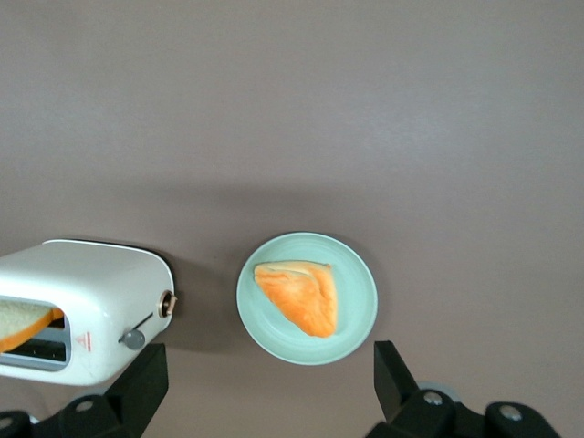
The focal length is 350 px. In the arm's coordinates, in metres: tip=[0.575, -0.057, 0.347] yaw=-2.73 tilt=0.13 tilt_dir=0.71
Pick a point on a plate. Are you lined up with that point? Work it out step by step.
Plate: at (276, 335)
Going straight down, the gripper lands at: (322, 215)
Error right in the picture ≈ -0.069 m
Error up in the picture ≈ -0.181 m
Picture right, in the arm's axes = (cos(yaw), sin(yaw)) = (cos(-2.73), sin(-2.73)) = (-0.916, -0.400)
Picture up, in the arm's axes = (-sin(yaw), cos(yaw)) = (0.400, -0.916)
Move = error right × picture right + error up × picture up = -0.069 × (-0.916, -0.400) + (-0.181) × (0.400, -0.916) = (-0.009, 0.193) m
Target = tip + move = (0.575, -0.057) + (-0.009, 0.193) = (0.566, 0.136) m
Distance to move = √((-0.009)² + 0.193²) = 0.193 m
Lined up (within 0.02 m)? 0.193 ≥ 0.02, so no
